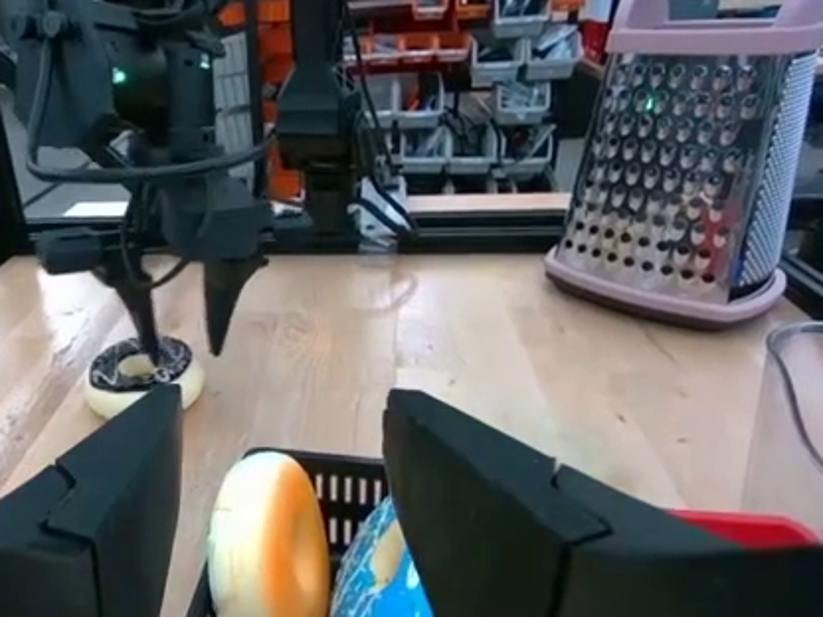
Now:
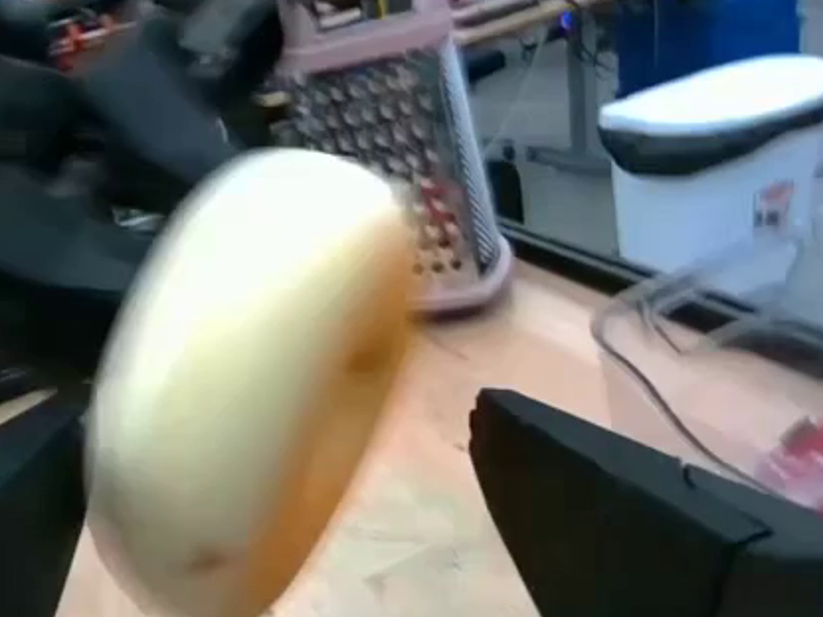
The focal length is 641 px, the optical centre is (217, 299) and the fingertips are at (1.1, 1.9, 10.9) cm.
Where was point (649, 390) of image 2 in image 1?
[792, 403]
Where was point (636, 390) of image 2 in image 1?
[781, 401]
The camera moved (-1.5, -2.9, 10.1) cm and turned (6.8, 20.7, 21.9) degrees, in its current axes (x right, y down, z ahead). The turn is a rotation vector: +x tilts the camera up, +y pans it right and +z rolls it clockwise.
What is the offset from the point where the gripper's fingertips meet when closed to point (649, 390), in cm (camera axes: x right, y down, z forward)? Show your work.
Match in image 1: (792, 403)
Lens distortion: small
With the camera's turn undone = (792, 403) rotated by (-6.8, -20.7, -21.9) degrees = (482, 310)
Parallax in x = 482 - 649 = -167 px
Pixels from centre = 482 - 217 = 265 px
Depth = (focal length × move right - pixels from centre × move ahead) / parallax = (641 × (-1.5) - 265 × 10.1) / (-167) = (-961.5 - 2676.5) / (-167) = -3638 / (-167) = 21.8 cm
Right of the camera ≈ 14.9 cm
Down from the camera ≈ 3.1 cm
From the fingertips = (right, down, depth) - fingertips = (14.9, 3.1, 21.8) - (1.1, 1.9, 10.9) = (13.8, 1.2, 10.9) cm
Between the fingers? no
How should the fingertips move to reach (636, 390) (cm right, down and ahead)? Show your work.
Match in image 1: (781, 401)
Lens distortion: small
With the camera's turn undone = (781, 401) rotated by (-6.8, -20.7, -21.9) degrees = (475, 312)
Parallax in x = 475 - 636 = -161 px
Pixels from centre = 475 - 217 = 258 px
Depth = (focal length × move right - pixels from centre × move ahead) / parallax = (641 × (-1.5) - 258 × 10.1) / (-161) = (-961.5 - 2605.8) / (-161) = -3567.3 / (-161) = 22.2 cm
Right of the camera ≈ 14.7 cm
Down from the camera ≈ 3.2 cm
From the fingertips = (right, down, depth) - fingertips = (14.7, 3.2, 22.2) - (1.1, 1.9, 10.9) = (13.6, 1.3, 11.3) cm
Between the fingers? no
